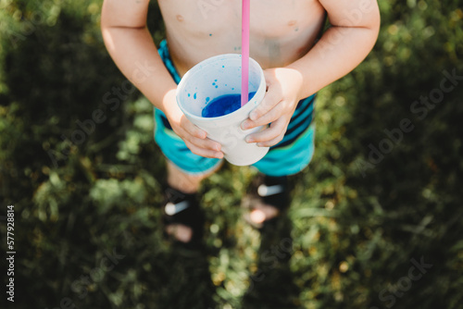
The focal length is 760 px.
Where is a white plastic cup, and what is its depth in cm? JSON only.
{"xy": [216, 87], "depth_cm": 85.3}
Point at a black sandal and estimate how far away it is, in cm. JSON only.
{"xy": [183, 216], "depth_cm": 127.1}
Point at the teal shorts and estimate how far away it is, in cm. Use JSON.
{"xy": [268, 165], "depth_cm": 109.6}
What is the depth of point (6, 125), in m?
1.353
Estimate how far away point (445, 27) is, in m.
1.406
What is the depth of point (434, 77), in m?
1.379
